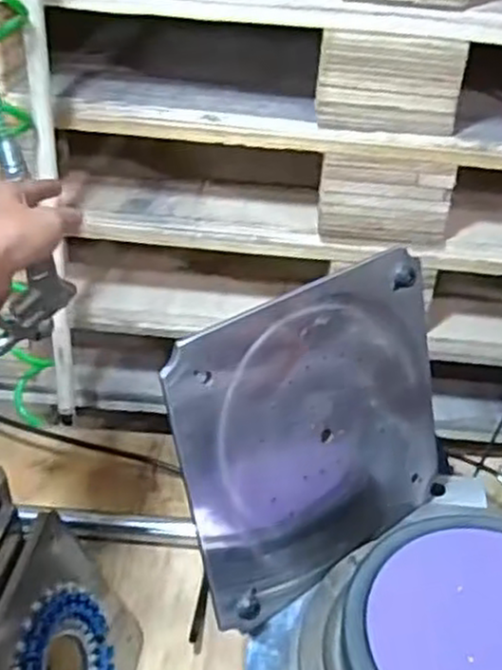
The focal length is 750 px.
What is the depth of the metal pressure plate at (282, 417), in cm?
40.8
